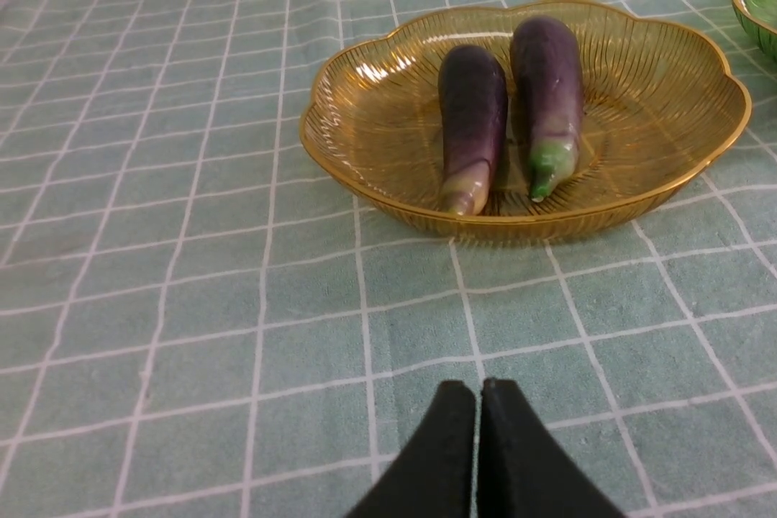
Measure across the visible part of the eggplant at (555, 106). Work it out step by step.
Real size ≈ 3.4 cm
Edges: (524, 110), (584, 103)
Size in pixels = √((584 - 524)² + (110 - 103)²) = 60 px
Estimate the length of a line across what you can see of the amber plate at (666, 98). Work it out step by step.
Real size ≈ 23.5 cm
Edges: (301, 135), (751, 109)
Size in pixels = √((751 - 301)² + (135 - 109)²) = 451 px
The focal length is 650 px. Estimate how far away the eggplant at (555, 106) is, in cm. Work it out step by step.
Depth = focal length × real size / size in pixels = 650 × 3.4 / 60 = 36.8 cm
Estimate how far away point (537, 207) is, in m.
0.348
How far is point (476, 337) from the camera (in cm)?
28.5
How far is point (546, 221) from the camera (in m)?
0.292
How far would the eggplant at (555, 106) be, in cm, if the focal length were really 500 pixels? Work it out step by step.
Depth = focal length × real size / size in pixels = 500 × 3.4 / 60 = 28.3 cm
